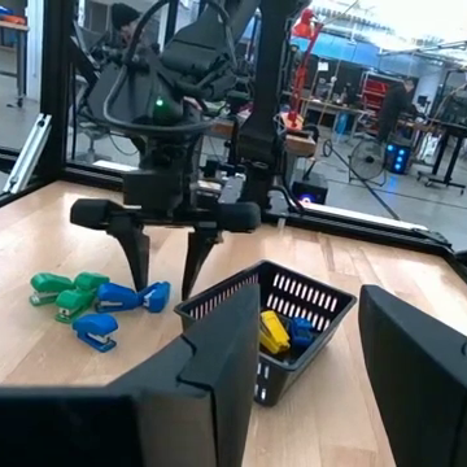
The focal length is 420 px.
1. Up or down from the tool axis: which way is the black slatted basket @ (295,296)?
down
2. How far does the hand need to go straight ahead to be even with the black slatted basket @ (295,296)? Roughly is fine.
0.30 metres
